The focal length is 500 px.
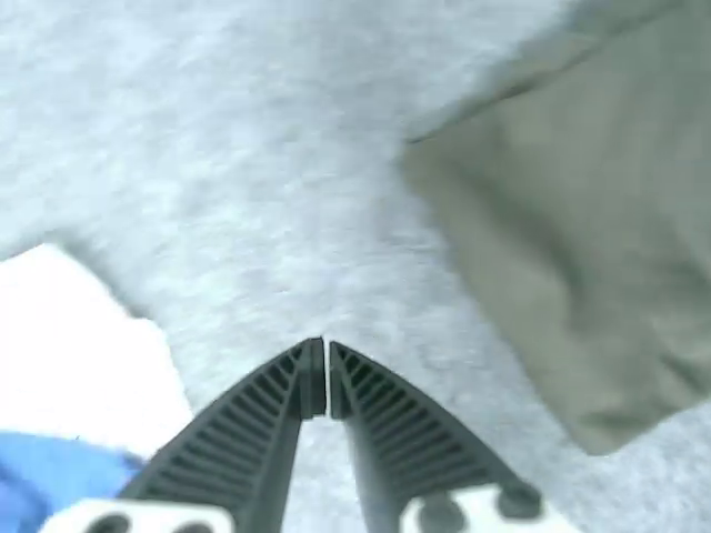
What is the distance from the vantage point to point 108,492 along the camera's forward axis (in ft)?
0.867

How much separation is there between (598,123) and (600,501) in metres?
0.188

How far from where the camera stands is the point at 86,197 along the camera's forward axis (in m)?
0.265

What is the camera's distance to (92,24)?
10.08 inches

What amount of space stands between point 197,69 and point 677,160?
0.237 metres

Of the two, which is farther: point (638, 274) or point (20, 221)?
point (20, 221)

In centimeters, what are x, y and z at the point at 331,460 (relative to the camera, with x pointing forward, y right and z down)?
(26.6, -1.2, 10.2)

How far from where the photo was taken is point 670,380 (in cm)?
24.7

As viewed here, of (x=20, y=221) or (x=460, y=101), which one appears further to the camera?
(x=20, y=221)

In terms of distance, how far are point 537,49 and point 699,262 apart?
0.128m

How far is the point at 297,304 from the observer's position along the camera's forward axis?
0.853 ft

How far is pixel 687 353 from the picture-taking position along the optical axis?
0.245 meters

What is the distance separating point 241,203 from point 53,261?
0.324 feet

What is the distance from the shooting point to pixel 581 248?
244mm

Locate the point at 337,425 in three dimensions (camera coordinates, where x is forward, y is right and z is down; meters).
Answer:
(0.264, -0.009, 0.083)

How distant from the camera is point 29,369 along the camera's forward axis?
26.7 cm

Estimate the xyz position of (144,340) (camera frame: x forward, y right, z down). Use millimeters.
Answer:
(264, -110, 38)

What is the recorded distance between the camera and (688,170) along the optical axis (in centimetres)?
23.7

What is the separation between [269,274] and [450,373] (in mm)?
106

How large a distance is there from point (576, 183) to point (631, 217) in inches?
1.21
